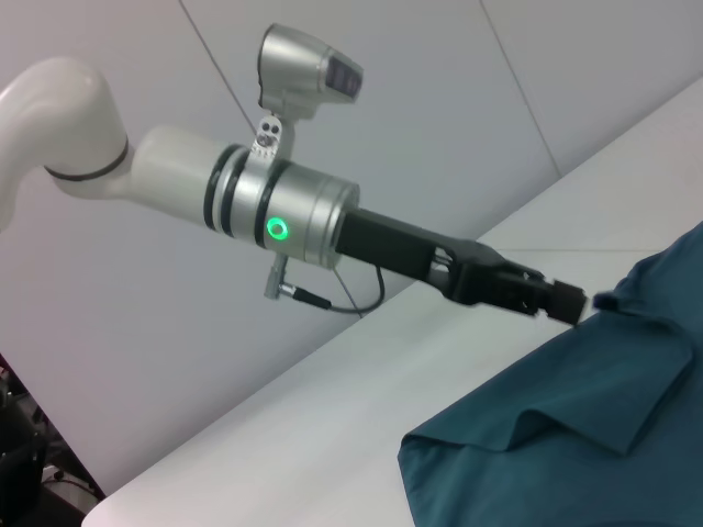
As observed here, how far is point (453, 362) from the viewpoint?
2.115 feet

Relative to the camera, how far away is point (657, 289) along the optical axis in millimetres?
558

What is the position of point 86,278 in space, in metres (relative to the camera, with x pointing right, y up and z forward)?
(-0.324, -0.015, 0.801)

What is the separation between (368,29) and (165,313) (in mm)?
461

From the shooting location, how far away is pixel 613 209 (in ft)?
2.587

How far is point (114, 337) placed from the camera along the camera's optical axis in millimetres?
823

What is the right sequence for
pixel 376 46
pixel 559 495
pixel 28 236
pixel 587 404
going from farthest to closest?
1. pixel 376 46
2. pixel 28 236
3. pixel 587 404
4. pixel 559 495

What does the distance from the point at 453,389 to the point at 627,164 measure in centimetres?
49.0

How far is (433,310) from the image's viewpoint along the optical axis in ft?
2.638

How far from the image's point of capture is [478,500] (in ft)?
1.401

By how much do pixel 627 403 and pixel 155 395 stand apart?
0.602 m

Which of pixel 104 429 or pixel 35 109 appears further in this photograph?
pixel 104 429

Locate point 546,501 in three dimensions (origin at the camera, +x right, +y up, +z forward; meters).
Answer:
(0.112, -0.139, 0.398)

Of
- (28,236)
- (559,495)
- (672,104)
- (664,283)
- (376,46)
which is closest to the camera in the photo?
(559,495)

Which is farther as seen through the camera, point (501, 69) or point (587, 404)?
point (501, 69)

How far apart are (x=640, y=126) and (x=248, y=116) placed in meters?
0.608

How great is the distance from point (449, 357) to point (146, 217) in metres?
0.409

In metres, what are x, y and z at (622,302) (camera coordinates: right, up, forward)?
(0.221, -0.030, 0.560)

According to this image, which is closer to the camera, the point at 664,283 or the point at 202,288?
the point at 664,283

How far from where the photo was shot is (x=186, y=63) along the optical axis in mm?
806

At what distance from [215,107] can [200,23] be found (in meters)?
0.098

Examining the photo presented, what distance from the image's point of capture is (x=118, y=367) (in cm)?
82.9

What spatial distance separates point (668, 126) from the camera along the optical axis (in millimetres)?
964
